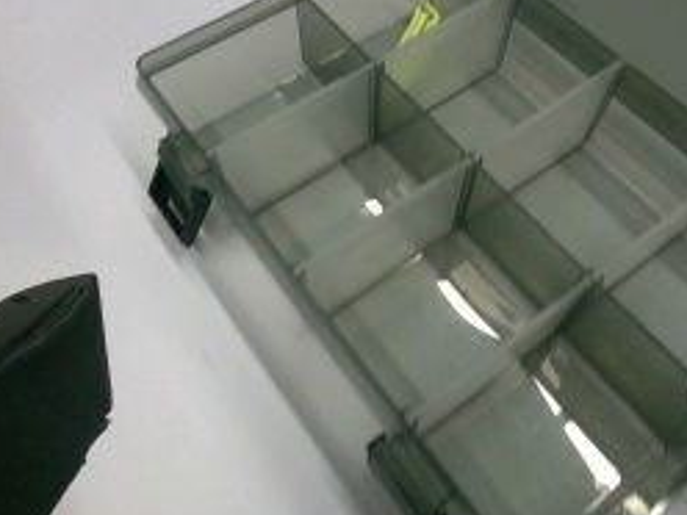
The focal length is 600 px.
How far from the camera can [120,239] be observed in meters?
0.217

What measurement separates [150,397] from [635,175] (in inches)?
7.24

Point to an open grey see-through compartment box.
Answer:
[483,245]

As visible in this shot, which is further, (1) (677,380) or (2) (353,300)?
(2) (353,300)

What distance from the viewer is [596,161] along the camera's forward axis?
0.729 ft

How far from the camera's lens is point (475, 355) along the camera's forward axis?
7.49 inches

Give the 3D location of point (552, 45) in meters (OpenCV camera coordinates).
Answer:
(0.076, -0.077, 0.218)

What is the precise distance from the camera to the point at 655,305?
0.638 feet

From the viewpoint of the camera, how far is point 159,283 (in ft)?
0.682

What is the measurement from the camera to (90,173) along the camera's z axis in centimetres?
23.1

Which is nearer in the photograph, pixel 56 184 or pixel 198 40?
pixel 198 40

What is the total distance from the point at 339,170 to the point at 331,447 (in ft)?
0.330

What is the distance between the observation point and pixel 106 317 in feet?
0.665

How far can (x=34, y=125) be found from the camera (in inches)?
9.57

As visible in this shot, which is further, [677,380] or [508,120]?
[508,120]

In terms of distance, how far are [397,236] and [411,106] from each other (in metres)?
0.042

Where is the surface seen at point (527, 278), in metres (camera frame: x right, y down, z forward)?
(0.058, 0.007, 0.188)

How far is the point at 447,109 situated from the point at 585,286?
0.107 m
